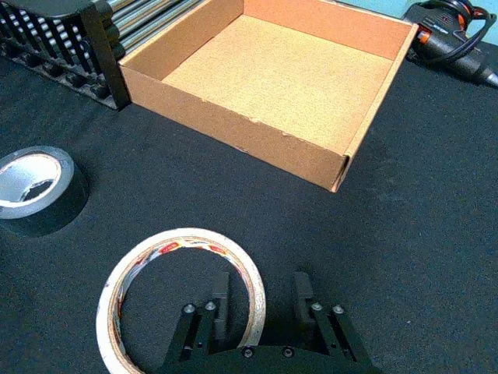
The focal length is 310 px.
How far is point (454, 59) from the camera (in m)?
0.293
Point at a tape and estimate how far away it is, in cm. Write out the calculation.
Position in the image: (32, 167)
Endpoints: (43, 146), (43, 234)
Size in the image = 234 - 146 = 88 px
Actual size ≈ 6.2 cm
Distance = focal length · actual size / size in the image = 310 · 6.2 / 88 = 21.8 cm
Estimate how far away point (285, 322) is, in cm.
17.3
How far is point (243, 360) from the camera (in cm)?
11.4
